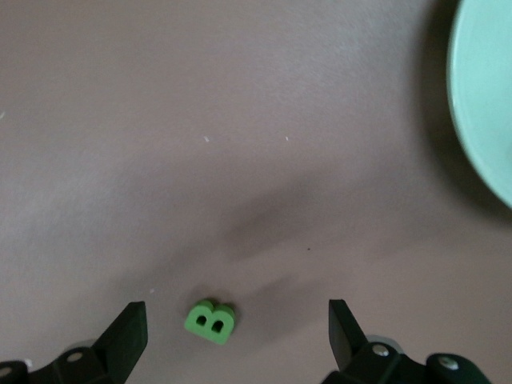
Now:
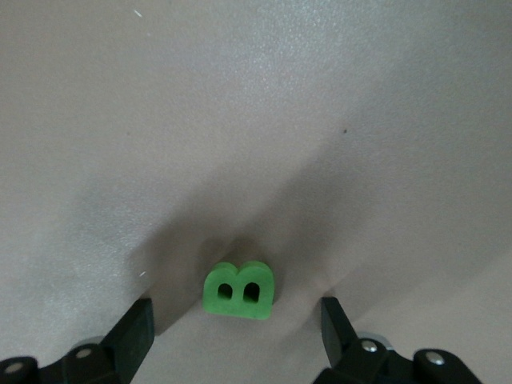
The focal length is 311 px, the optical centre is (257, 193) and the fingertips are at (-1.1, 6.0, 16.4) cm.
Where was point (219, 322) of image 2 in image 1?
[190, 336]
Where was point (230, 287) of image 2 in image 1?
[205, 318]
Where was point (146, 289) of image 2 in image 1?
[144, 297]
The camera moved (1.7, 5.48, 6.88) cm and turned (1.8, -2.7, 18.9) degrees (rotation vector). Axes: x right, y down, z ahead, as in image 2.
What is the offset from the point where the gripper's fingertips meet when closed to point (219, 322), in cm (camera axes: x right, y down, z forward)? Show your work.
Match in image 1: (190, 336)
Lens distortion: small
Corrected for the turn = (190, 336) rotated by (-1.8, 2.7, -18.9) degrees = (256, 359)
Parallax in x = 256 − 219 = 37 px
Pixels from centre = 256 − 257 = -1 px
Depth = (focal length × move right − pixels from centre × move ahead) ÷ parallax = (311 × 1.7 − (-1) × 6.88) ÷ 37 = (528.7 − (-6.88)) ÷ 37 = 535.58 ÷ 37 = 14.5 cm
Right of the camera = (x − centre x) × depth ÷ focal length = (219 − 257) × 14.5 ÷ 311 = -1.8 cm
Down from the camera = (y − centre y) × depth ÷ focal length = (322 − 193) × 14.5 ÷ 311 = 6.0 cm
From the fingertips = (right, down, depth) − fingertips = (-1.8, 6.0, 14.5) − (-1.1, 6.0, 16.4) = (-0.7, 0.0, -1.9) cm
Is that point where the fingertips would close? yes
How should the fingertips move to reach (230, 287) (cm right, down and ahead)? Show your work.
Match in image 1: (205, 318)
Lens distortion: small
Corrected for the turn = (205, 318) rotated by (-1.8, 2.7, -18.9) degrees = (264, 337)
Parallax in y = 337 − 287 = 50 px
Pixels from centre = 337 − 193 = 144 px
Depth = (focal length × move down − pixels from centre × move ahead) ÷ parallax = (311 × 5.48 − 144 × 6.88) ÷ 50 = (1704.28 − 990.72) ÷ 50 = 713.56 ÷ 50 = 14.3 cm
Right of the camera = (x − centre x) × depth ÷ focal length = (230 − 257) × 14.3 ÷ 311 = -1.2 cm
Down from the camera = (y − centre y) × depth ÷ focal length = (287 − 193) × 14.3 ÷ 311 = 4.3 cm
From the fingertips = (right, down, depth) − fingertips = (-1.2, 4.3, 14.3) − (-1.1, 6.0, 16.4) = (-0.1, -1.7, -2.1) cm
Is that point where the fingertips would close? no
